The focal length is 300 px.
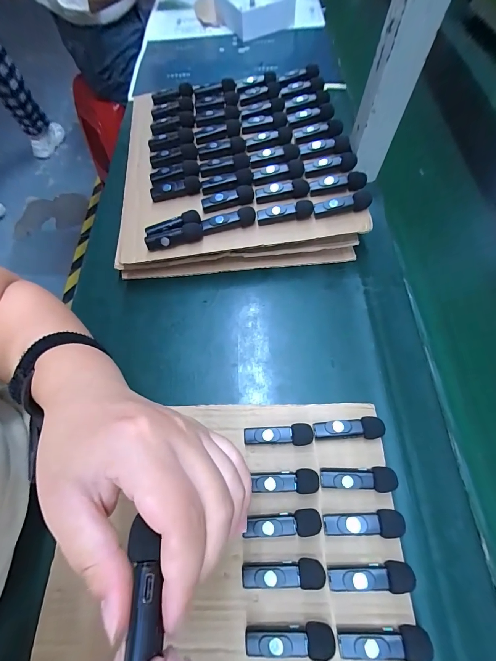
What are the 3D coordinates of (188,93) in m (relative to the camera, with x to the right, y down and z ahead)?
(-0.091, -0.365, 0.465)

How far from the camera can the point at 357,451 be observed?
0.286 m

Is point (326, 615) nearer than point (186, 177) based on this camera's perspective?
Yes

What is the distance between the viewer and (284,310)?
35.8cm

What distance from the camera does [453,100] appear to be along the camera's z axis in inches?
17.87

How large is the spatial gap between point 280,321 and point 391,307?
0.431ft

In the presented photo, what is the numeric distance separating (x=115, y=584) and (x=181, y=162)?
429 mm

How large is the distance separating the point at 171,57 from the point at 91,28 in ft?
1.351

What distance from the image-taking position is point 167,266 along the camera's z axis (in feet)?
1.237

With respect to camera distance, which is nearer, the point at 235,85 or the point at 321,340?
the point at 321,340

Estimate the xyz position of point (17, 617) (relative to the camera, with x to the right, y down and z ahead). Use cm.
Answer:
(-18.7, 23.3, 24.5)

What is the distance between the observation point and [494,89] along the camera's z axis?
23.68 inches

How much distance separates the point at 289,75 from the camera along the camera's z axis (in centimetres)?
45.2

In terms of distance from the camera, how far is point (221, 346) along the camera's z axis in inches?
13.54

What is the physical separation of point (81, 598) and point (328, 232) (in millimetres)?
417

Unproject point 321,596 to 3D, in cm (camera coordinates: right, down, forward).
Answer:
(5.8, 21.2, 24.1)

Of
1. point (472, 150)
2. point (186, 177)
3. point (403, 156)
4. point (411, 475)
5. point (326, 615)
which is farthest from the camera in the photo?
point (472, 150)

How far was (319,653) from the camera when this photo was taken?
216 mm

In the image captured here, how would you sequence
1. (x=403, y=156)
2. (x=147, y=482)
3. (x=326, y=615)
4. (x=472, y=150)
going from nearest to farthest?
1. (x=147, y=482)
2. (x=326, y=615)
3. (x=403, y=156)
4. (x=472, y=150)

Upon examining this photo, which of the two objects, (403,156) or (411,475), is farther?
(403,156)

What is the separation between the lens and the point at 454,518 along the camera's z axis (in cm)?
26.2

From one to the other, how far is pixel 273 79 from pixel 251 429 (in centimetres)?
50.2

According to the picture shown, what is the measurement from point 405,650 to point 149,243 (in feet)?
1.371
